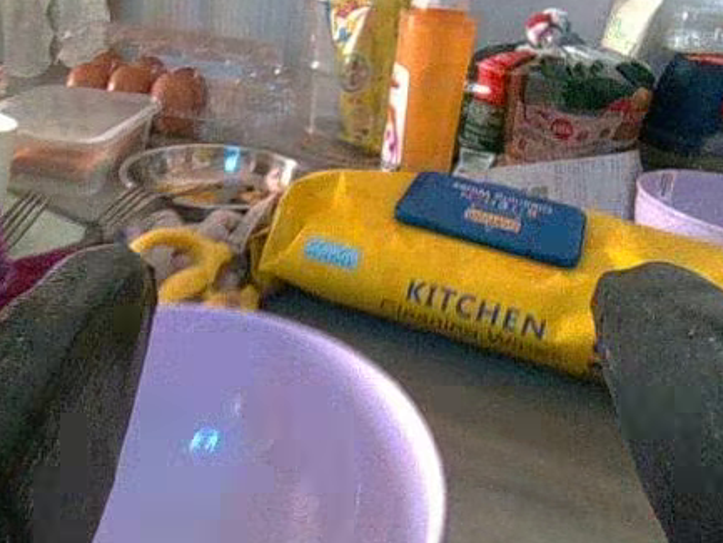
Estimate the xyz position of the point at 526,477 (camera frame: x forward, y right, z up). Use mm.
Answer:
(269, 62, -78)

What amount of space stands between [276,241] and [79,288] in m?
0.263

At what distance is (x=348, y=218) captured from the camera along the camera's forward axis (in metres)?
0.342

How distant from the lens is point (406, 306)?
0.324 metres

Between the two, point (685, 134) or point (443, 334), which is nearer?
point (443, 334)

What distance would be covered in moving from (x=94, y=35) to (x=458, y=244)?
0.659 metres

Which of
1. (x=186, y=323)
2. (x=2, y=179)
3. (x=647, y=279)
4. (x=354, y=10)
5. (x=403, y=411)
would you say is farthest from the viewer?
(x=354, y=10)

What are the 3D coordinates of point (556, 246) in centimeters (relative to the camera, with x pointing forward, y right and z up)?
(33.4, 9.3, 1.2)

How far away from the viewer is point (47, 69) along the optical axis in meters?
0.877

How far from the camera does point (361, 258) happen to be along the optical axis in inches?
12.93

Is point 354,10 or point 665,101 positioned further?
point 354,10

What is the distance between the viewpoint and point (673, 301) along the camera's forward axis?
8.6 cm

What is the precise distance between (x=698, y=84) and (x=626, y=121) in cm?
7.0

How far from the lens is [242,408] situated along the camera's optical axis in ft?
0.722

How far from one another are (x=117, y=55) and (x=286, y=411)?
0.566 metres

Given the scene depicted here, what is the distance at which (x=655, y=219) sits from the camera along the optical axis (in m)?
0.408

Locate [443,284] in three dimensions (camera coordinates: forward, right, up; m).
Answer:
(0.317, 0.037, -0.006)

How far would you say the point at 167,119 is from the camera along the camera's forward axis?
611mm

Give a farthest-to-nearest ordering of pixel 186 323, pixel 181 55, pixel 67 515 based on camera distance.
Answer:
pixel 181 55
pixel 186 323
pixel 67 515

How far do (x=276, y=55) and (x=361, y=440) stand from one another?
54.4 centimetres

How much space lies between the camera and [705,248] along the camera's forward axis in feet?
1.157

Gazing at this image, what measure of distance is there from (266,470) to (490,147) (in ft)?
1.199

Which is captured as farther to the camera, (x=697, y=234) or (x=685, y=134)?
(x=685, y=134)
